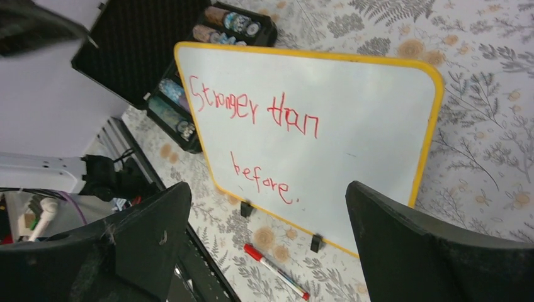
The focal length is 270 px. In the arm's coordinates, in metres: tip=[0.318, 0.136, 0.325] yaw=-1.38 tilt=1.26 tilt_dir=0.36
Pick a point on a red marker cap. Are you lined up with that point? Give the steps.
Red marker cap: at (250, 251)
Spot straight below the gripper: (371, 227)
Gap right in the image ≈ -0.211 m
Gap up in the image ≈ -0.034 m
Image right, in the arm's axes = (cos(yaw), sin(yaw)) = (cos(-1.38), sin(-1.38)) = (0.190, -0.982)
Image up, in the arm's axes = (-sin(yaw), cos(yaw)) = (0.982, 0.190)
Move = gap right · image right + gap up · image up = -0.211 · (0.190, -0.982) + (-0.034) · (0.982, 0.190) = (-0.073, 0.201) m
Goal = tip + move = (0.318, 0.136) + (-0.073, 0.201) = (0.245, 0.337) m
Distance to move = √((-0.073)² + 0.201²) = 0.214 m
Lined up (within 0.02 m)? 0.214 ≥ 0.02, so no
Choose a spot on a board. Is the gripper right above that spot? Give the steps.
Board: at (316, 119)
Spot straight below the gripper: (371, 227)
Gap right in the image ≈ -0.015 m
Gap up in the image ≈ 0.104 m
Image right, in the arm's axes = (cos(yaw), sin(yaw)) = (cos(-1.38), sin(-1.38)) = (0.190, -0.982)
Image up, in the arm's axes = (-sin(yaw), cos(yaw)) = (0.982, 0.190)
Move = gap right · image right + gap up · image up = -0.015 · (0.190, -0.982) + 0.104 · (0.982, 0.190) = (0.099, 0.034) m
Goal = tip + move = (0.318, 0.136) + (0.099, 0.034) = (0.417, 0.170) m
Distance to move = √(0.099² + 0.034²) = 0.105 m
Lined up (within 0.02 m)? 0.105 ≥ 0.02, so no
